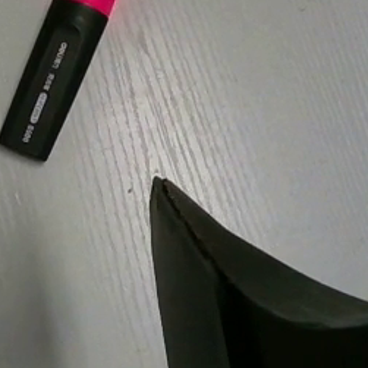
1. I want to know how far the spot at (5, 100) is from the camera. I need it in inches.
The depth is 10.0 in.
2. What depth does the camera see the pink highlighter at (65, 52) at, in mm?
It's about 250 mm away.
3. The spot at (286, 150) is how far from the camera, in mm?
Approximately 285 mm.
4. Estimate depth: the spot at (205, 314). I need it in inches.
Maybe 3.6 in.
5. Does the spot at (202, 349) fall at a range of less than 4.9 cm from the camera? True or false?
false
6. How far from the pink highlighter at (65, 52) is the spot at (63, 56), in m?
Close to 0.002 m.
